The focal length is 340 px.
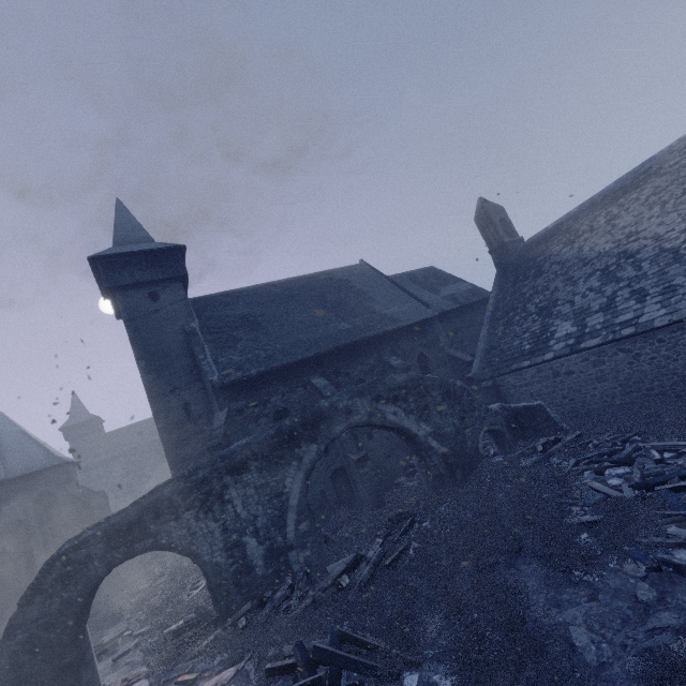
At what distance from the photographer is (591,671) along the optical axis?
455cm

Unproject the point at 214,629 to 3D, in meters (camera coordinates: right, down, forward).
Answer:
(-3.39, 7.59, 9.08)

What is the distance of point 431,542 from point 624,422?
26.4ft

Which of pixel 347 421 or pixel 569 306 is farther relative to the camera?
pixel 569 306

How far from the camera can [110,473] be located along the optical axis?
3388 centimetres

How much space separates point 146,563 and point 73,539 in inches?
640

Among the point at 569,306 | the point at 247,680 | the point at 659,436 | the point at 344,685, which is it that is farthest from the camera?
the point at 569,306

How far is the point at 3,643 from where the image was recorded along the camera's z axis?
766 centimetres

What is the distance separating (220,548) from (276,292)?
47.7ft

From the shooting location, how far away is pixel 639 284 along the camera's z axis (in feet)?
41.3

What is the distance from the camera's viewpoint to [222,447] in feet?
42.4

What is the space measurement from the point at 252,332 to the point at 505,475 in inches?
502

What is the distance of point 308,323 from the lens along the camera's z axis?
1869 centimetres

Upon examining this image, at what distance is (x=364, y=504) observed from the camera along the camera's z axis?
14.9 metres

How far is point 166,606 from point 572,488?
1450 cm

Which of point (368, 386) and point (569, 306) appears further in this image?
point (569, 306)

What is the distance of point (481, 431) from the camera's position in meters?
13.4

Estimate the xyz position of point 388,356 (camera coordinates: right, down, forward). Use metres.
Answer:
(2.43, 0.72, 18.33)

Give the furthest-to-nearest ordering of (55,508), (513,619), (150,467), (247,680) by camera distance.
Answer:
(150,467)
(55,508)
(247,680)
(513,619)

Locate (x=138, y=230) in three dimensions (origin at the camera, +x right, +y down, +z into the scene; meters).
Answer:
(-11.34, -6.22, 19.05)

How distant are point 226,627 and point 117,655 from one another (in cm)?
497

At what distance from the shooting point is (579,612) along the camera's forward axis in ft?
17.8

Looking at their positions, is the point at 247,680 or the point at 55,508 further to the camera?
the point at 55,508
